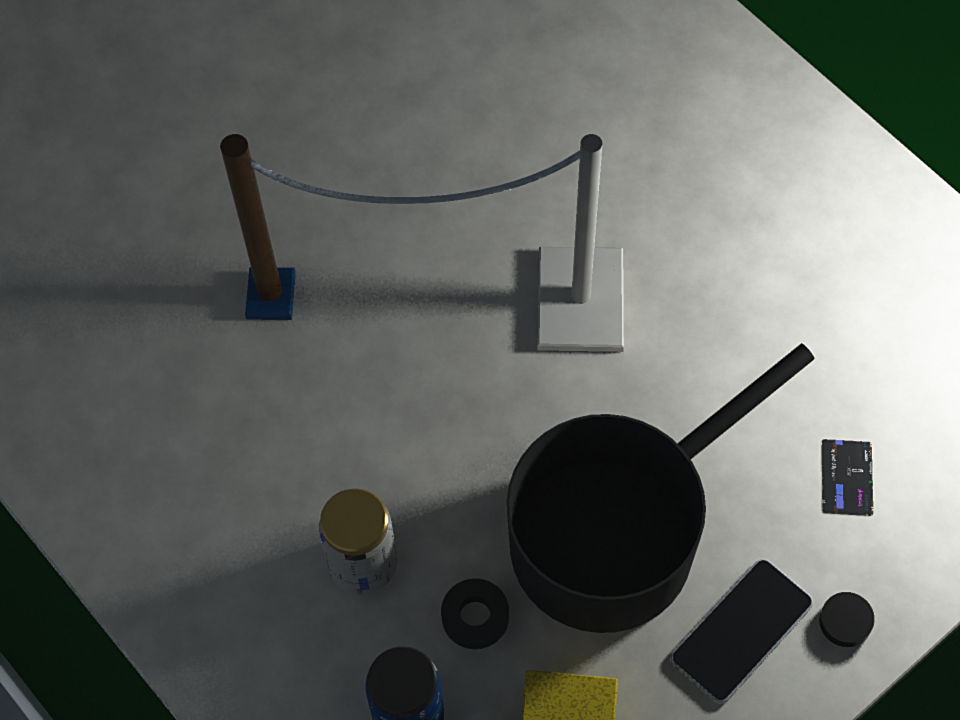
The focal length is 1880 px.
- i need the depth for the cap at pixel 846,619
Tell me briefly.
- 1.93 metres from the camera.
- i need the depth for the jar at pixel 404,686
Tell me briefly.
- 1.78 metres from the camera.
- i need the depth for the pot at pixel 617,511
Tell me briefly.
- 2.00 metres from the camera.
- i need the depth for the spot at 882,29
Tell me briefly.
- 3.16 metres from the camera.
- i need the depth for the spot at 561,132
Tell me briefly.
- 2.21 metres from the camera.
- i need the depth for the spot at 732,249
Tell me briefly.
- 2.14 metres from the camera.
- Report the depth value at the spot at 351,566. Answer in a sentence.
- The depth is 1.88 metres.
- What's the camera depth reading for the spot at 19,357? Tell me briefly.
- 2.09 metres or so.
